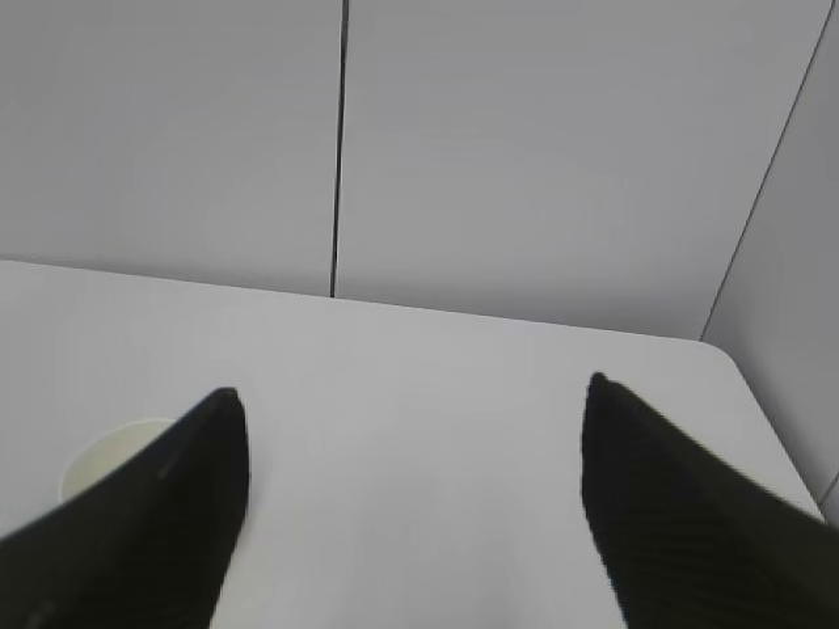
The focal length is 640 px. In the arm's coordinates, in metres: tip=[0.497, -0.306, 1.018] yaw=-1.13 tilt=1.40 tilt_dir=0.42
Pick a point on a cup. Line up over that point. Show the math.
Cup: pixel (110, 451)
Where the gripper would land: below the image
Gap right in the image ≈ -0.129 m
Gap up in the image ≈ 0.138 m
Image right, in the arm's axes = (cos(yaw), sin(yaw)) = (cos(-1.13), sin(-1.13)) = (0.427, -0.904)
Image up, in the arm's axes = (-sin(yaw), cos(yaw)) = (0.904, 0.427)
Move = gap right × image right + gap up × image up = -0.129 × (0.427, -0.904) + 0.138 × (0.904, 0.427) = (0.070, 0.176) m
New position = tip + move = (0.497, -0.306) + (0.070, 0.176) = (0.567, -0.130) m
Distance to move = √(0.070² + 0.176²) = 0.189 m
Lined up to begin with (within 0.02 m)? 0.189 ≥ 0.02, so no
